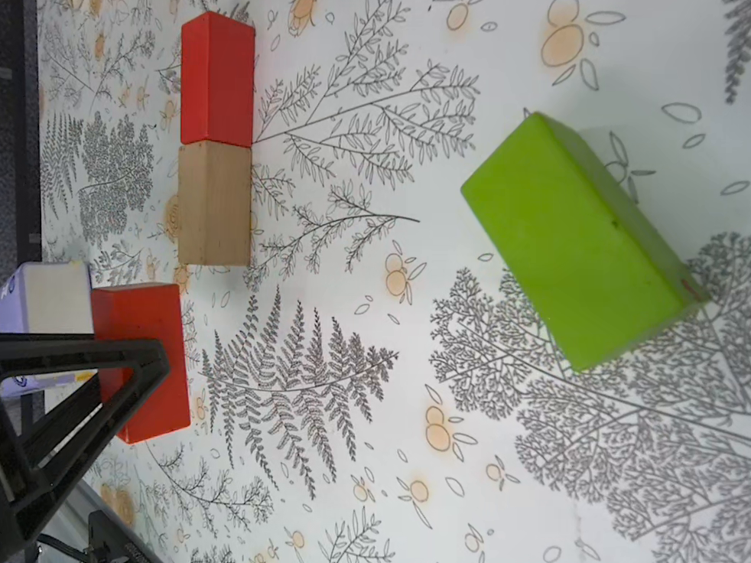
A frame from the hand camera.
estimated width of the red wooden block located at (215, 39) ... 1.5 in.
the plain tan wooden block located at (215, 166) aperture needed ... 1.5 in.
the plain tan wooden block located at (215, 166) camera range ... 10.5 in.
